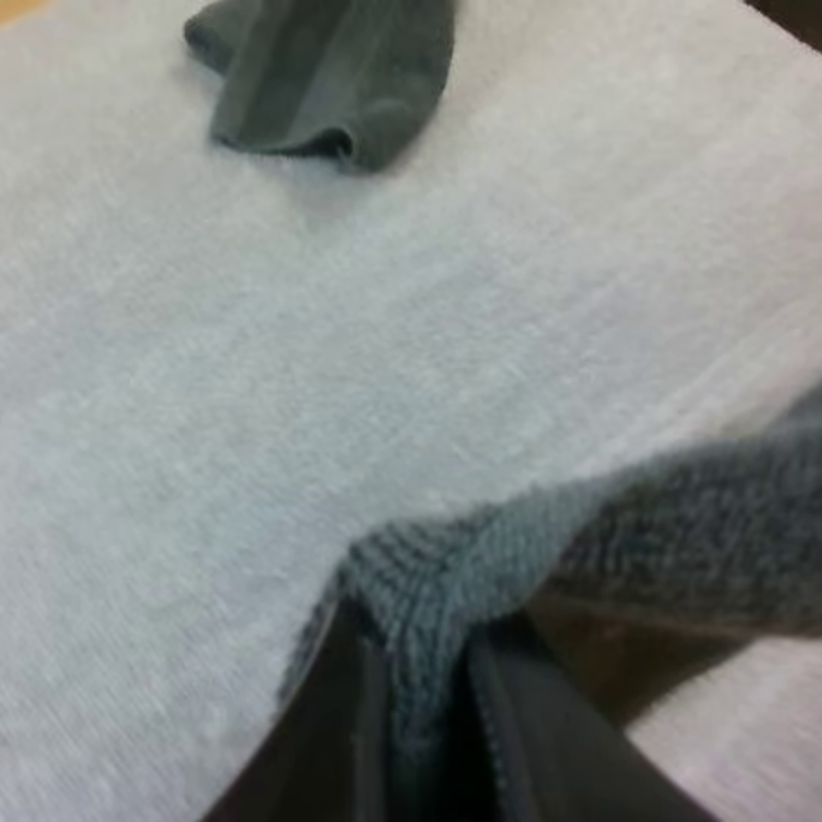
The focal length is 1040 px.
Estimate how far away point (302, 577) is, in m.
0.416
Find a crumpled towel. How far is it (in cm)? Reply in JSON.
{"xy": [322, 79], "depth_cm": 52.7}
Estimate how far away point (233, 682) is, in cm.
39.3
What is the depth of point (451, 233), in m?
0.514
